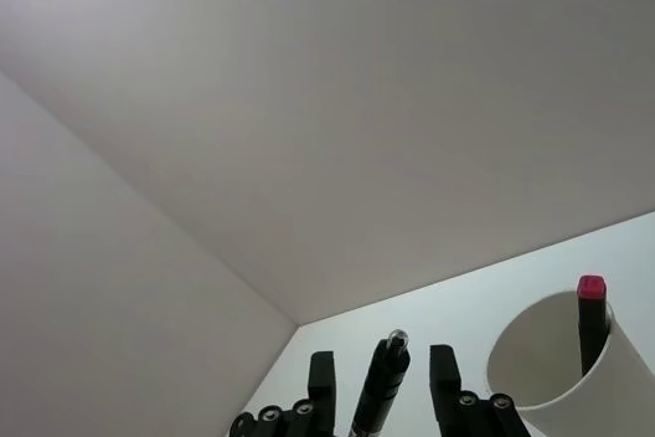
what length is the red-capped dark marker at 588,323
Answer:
Approx. 1.9 inches.
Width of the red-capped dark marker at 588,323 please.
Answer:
Approx. 0.6 inches.
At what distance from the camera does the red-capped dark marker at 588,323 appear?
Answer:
Approx. 9.9 inches.
